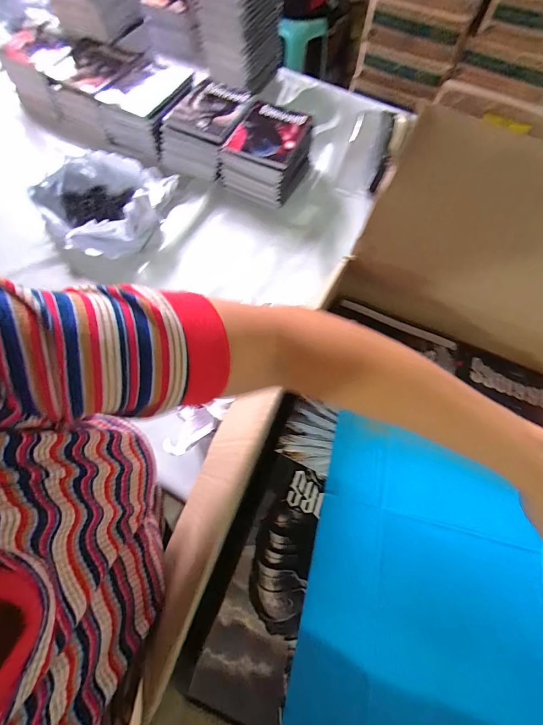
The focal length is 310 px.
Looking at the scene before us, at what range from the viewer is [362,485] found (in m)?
0.309

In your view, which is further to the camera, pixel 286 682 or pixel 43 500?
pixel 286 682

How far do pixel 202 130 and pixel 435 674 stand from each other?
3.041 feet

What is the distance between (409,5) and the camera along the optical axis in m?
1.194

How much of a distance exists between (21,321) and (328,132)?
1032mm

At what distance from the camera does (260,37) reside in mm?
808

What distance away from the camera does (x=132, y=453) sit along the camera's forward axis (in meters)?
0.266

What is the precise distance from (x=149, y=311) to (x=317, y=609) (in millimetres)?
278

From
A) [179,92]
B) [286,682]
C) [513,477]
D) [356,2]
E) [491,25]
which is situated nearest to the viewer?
[513,477]

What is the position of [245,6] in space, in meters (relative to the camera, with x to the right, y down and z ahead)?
(-0.061, -0.837, 0.734)

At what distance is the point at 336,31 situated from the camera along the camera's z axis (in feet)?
5.594

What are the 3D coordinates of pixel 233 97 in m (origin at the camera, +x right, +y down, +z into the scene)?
(-0.090, -0.627, 0.739)

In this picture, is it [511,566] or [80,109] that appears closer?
[511,566]

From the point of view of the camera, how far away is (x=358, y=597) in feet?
0.897

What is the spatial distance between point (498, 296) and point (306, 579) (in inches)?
13.47

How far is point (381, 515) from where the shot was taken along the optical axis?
298 mm

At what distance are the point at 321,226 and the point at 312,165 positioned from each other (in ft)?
0.656

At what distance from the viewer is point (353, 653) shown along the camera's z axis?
0.836 feet

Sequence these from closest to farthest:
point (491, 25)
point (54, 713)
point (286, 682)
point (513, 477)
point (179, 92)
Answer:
point (54, 713)
point (513, 477)
point (286, 682)
point (179, 92)
point (491, 25)

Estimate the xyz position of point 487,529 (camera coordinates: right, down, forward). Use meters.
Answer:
(0.207, 0.159, 0.300)

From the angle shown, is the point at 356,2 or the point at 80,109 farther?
the point at 356,2

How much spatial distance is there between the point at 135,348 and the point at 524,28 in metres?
1.858

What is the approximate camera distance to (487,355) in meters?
0.378
